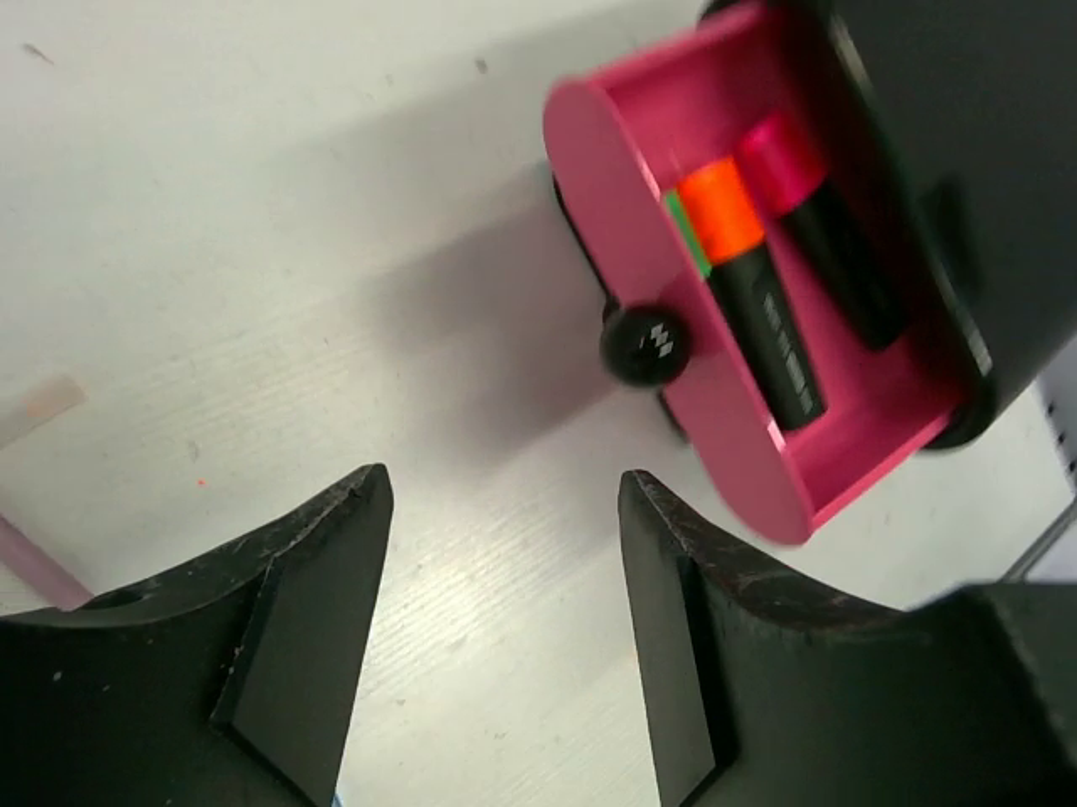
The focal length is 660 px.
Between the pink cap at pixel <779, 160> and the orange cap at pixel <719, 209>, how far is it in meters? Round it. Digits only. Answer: 0.04
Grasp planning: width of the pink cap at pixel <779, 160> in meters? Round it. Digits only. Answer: 0.03
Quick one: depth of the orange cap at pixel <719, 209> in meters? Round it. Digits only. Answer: 0.24
